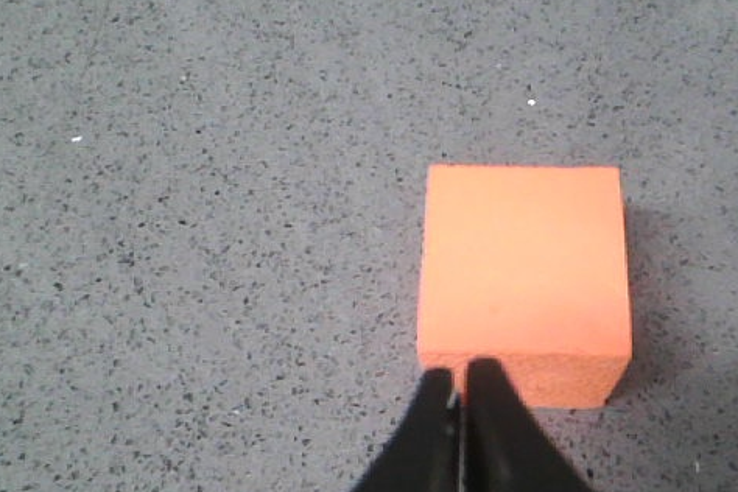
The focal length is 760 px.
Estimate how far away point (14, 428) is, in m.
0.267
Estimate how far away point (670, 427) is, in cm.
26.4
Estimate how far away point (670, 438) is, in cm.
26.2
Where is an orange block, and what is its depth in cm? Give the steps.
Location: (523, 285)
Opposite edges: (421, 285), (628, 287)
Size in the image = √((628 − 421)² + (287 − 285)²) = 207 px
True size ≈ 6.0 cm
Distance from the camera = focal length × true size / size in the image = 760 × 6.0 / 207 = 22.0 cm
